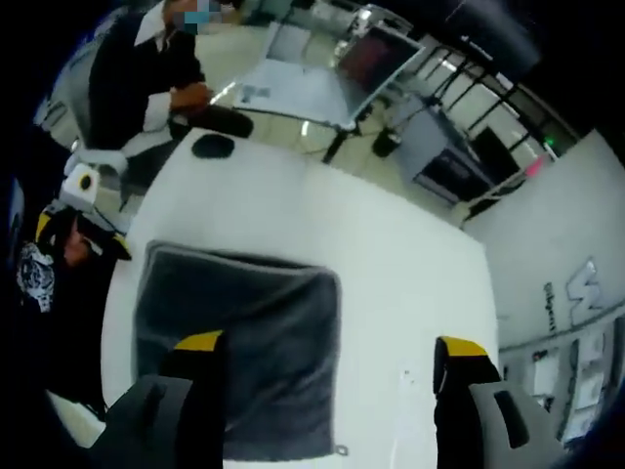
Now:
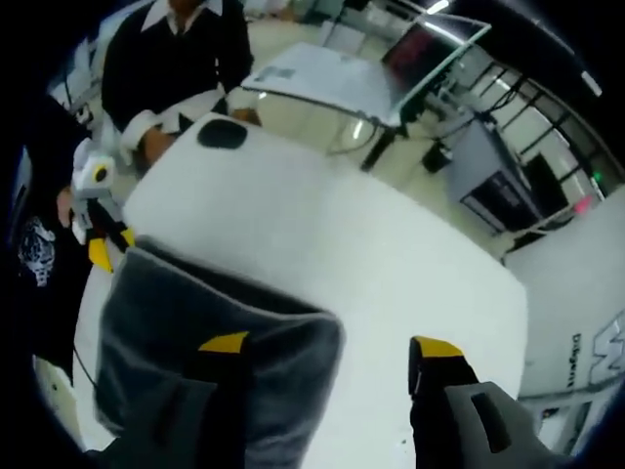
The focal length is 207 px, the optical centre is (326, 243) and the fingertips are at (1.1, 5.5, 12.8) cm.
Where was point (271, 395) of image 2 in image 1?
[296, 341]
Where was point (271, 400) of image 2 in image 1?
[297, 345]
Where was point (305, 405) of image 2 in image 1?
[323, 347]
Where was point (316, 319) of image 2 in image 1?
[317, 273]
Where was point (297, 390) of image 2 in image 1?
[314, 334]
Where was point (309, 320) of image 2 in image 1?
[313, 275]
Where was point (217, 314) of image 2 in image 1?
[237, 283]
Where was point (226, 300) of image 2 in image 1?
[245, 269]
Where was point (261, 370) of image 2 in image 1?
[281, 322]
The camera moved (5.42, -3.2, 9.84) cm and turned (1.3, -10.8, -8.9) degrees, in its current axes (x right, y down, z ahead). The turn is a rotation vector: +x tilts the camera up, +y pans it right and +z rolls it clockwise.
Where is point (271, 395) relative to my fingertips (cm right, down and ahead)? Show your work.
Match in image 1: (296, 341)
Lens distortion: too large to triangulate
Depth ≈ 19.7 cm
Right of the camera ≈ -6.7 cm
Down from the camera ≈ 18.6 cm
Offset = (right, down, depth) − fingertips = (-6.7, 18.6, 19.7) − (1.1, 5.5, 12.8) = (-7.8, 13.1, 6.9) cm
Between the fingers? no
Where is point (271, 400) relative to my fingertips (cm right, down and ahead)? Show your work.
Match in image 1: (297, 345)
Lens distortion: too large to triangulate
Depth ≈ 19.5 cm
Right of the camera ≈ -6.8 cm
Down from the camera ≈ 19.3 cm
Offset = (right, down, depth) − fingertips = (-6.8, 19.3, 19.5) − (1.1, 5.5, 12.8) = (-7.9, 13.8, 6.7) cm
Between the fingers? no
